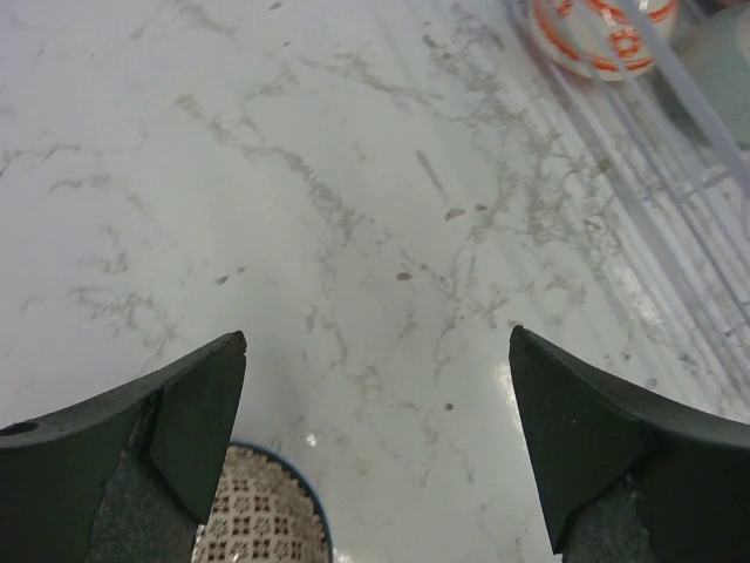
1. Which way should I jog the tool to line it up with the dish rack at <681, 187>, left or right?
right
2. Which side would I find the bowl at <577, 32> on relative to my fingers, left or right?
right
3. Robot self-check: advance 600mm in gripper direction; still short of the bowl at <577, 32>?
no
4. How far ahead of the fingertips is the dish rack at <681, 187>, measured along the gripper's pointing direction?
about 8in
